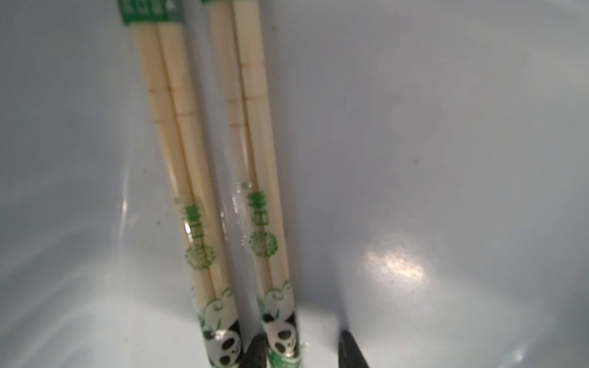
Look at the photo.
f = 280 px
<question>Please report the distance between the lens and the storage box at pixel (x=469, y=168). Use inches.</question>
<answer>2.6 inches</answer>
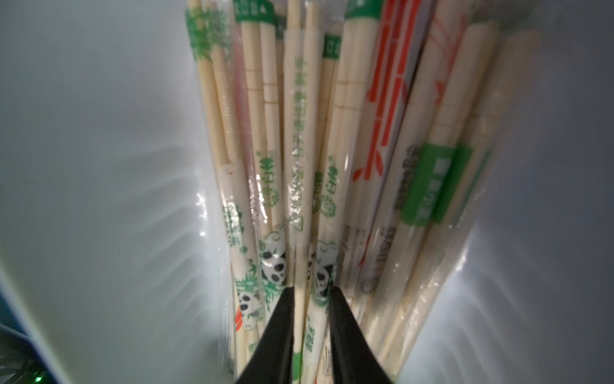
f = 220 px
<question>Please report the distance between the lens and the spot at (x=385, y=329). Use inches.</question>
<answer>3.8 inches</answer>
